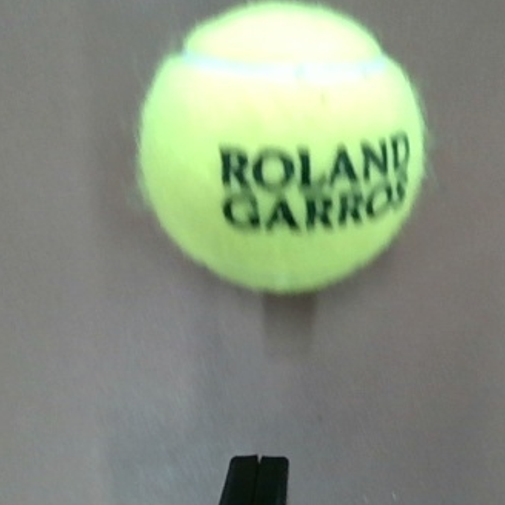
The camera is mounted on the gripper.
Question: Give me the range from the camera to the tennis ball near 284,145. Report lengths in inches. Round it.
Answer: Roughly 5 in

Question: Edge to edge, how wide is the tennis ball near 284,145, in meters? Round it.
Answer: Roughly 0.07 m

